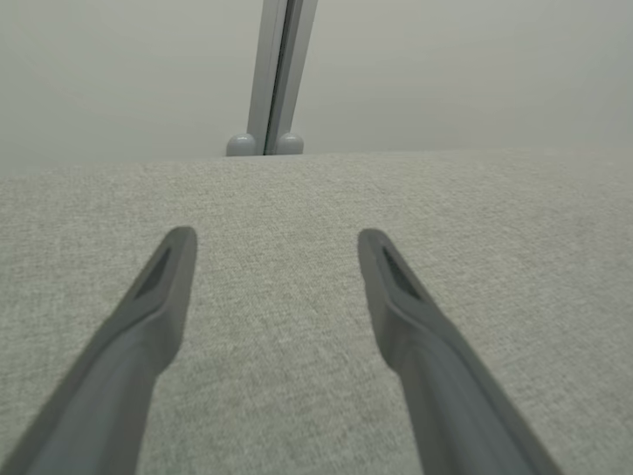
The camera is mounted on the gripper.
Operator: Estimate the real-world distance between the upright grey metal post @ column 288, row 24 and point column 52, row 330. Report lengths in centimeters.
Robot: Approximately 45.0 centimeters.
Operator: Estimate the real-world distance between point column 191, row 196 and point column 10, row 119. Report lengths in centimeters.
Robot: Approximately 33.3 centimeters.
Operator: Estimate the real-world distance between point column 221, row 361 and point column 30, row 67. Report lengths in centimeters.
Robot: Approximately 41.8 centimeters.
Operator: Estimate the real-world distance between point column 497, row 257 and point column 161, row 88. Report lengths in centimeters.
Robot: Approximately 40.5 centimeters.
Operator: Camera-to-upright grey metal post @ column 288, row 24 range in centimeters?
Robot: Approximately 48.7 centimeters.
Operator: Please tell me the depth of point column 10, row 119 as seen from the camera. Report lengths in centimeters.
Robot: Approximately 41.9 centimeters.
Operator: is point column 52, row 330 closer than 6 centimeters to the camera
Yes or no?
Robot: No.
